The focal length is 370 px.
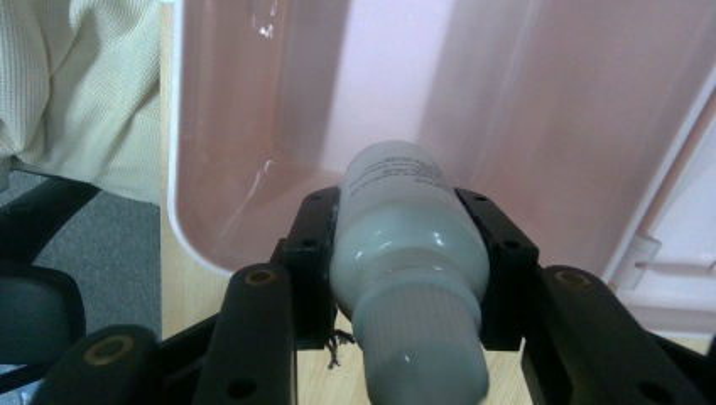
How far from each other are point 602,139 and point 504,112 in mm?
69

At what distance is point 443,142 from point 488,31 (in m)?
0.07

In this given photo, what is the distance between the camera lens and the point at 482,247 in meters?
0.08

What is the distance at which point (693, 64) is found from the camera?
0.717 ft

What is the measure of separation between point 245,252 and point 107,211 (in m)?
0.96

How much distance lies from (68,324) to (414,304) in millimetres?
340

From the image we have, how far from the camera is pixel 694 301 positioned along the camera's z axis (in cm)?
29.1

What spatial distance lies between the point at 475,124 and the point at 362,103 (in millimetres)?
73

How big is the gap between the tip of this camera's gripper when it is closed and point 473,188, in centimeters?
15.6

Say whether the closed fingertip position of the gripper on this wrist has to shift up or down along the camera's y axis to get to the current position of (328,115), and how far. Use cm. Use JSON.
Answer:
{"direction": "up", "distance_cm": 6.1}

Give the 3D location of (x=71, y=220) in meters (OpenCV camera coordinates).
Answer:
(-0.720, 0.046, 0.918)

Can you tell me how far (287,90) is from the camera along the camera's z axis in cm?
22.5

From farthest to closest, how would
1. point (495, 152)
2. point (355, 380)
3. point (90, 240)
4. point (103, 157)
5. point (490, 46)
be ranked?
point (90, 240) → point (355, 380) → point (103, 157) → point (495, 152) → point (490, 46)

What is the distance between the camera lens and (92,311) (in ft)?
3.38

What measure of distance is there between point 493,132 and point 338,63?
107 millimetres

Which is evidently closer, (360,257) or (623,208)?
(360,257)

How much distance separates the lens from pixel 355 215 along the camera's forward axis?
0.08 metres

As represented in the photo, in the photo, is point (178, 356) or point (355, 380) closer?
point (178, 356)

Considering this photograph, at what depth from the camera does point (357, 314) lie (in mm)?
66

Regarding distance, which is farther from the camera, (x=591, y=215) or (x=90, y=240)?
(x=90, y=240)

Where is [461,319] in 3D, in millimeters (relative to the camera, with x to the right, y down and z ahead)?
(17, 19, 60)

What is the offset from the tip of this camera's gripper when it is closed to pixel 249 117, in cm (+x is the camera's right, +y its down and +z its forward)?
(-7.2, -5.6, 10.3)

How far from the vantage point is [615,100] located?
22.7 cm

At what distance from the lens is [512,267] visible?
76 millimetres

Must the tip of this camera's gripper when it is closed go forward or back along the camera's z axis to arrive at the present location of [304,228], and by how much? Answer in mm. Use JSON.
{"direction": "back", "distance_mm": 27}

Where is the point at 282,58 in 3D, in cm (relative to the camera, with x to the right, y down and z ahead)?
(-4.4, -8.6, 21.8)

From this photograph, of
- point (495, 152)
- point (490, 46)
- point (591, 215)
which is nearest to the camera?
point (490, 46)
